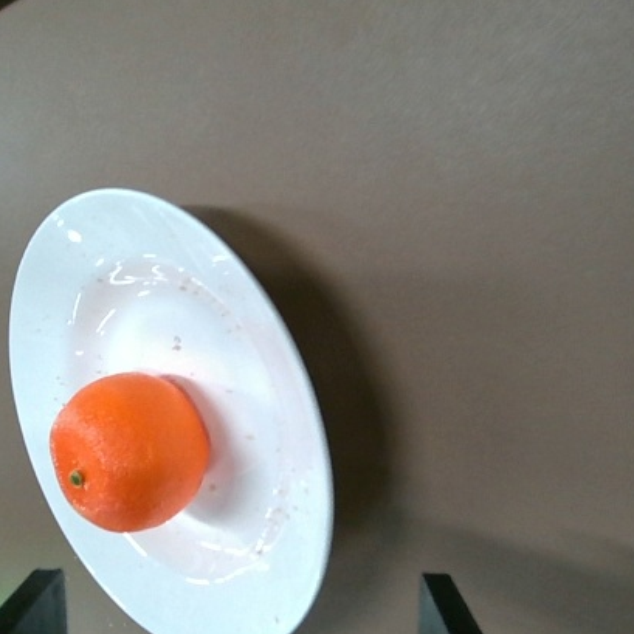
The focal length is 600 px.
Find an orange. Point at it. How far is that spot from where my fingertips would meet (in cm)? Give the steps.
Where the fingertips would meet: pixel (247, 586), depth ≈ 16.4 cm
Orange: pixel (130, 447), depth ≈ 25.2 cm
Forward = object depth − fingertip depth = 25.2 − 16.4 = 8.8 cm
Right of the fingertips ≈ -5.5 cm
Down from the fingertips ≈ -2.7 cm
Distance = √(forward² + right² + down²) = √(8.8² + (-5.5)² + (-2.7)²) = 10.7 cm
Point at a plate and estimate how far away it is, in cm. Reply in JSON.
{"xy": [126, 287], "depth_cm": 29.0}
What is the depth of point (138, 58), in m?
0.27
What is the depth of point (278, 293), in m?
0.25
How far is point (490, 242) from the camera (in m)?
0.19
